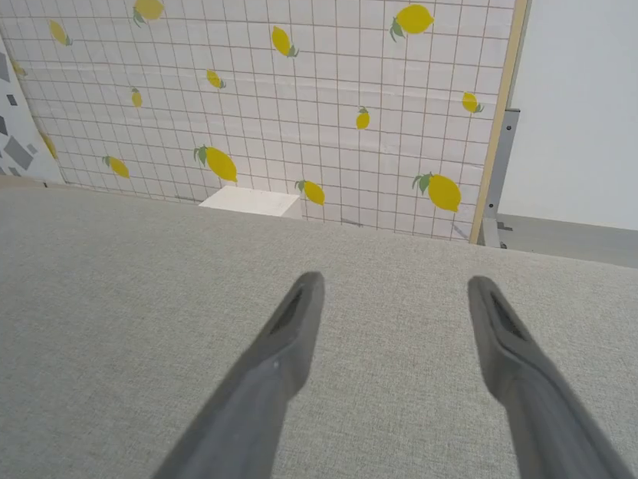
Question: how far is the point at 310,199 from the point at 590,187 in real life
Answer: Approx. 75.2 centimetres.

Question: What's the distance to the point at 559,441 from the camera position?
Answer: Approx. 5.5 centimetres.

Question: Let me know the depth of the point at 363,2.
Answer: Approx. 74.9 centimetres.

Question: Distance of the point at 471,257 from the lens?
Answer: Approx. 38.9 centimetres.

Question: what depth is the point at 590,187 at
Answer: Approx. 91.4 centimetres.

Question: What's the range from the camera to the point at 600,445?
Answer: Approx. 5.3 centimetres.

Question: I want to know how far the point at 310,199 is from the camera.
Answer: Approx. 102.9 centimetres.

